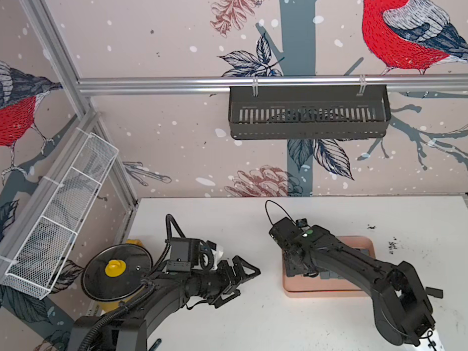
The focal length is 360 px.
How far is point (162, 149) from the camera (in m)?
1.101
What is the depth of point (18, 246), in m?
0.686
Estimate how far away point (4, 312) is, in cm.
73.1
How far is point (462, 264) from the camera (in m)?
1.065
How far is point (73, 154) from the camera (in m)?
0.865
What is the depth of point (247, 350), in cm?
89.7
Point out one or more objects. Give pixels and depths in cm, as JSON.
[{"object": "pink plastic storage tray", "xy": [308, 286], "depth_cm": 100.2}, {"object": "black eraser", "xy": [432, 292], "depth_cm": 100.2}, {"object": "black hanging wire basket", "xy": [269, 115], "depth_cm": 107.6}, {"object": "white wire mesh shelf", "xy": [38, 265], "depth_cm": 80.2}, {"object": "yellow electric cooking pot", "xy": [113, 274], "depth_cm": 88.5}]
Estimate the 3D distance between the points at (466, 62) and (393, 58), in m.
0.189
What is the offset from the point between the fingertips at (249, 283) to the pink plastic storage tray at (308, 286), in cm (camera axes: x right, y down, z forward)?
15.5, 2.3, 9.7
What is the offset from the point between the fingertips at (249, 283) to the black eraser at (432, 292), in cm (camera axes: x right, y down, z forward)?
49.9, 3.9, 9.7
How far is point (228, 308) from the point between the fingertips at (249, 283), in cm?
8.1
